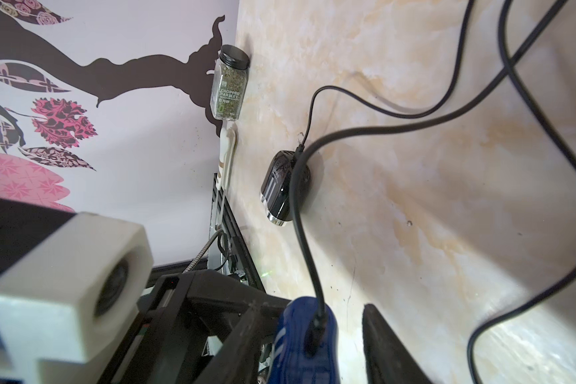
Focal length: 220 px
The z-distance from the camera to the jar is 341 mm.
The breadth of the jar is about 51 mm.
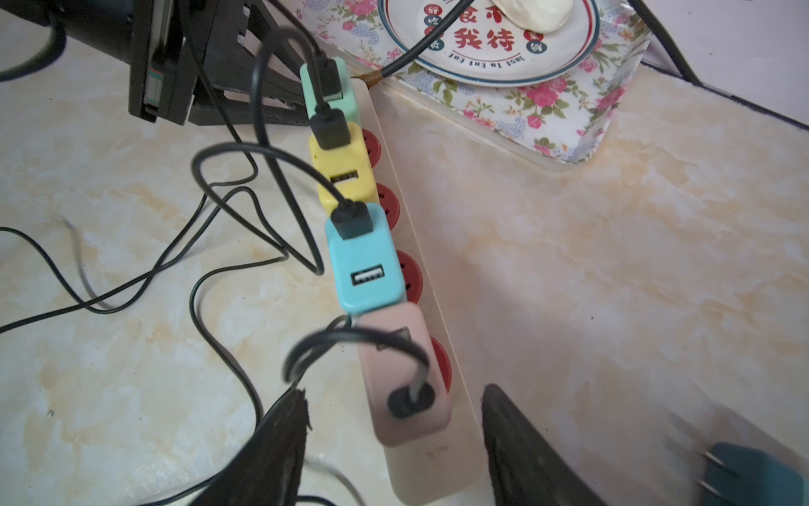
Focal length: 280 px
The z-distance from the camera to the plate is 265 mm.
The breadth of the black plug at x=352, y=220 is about 14 mm.
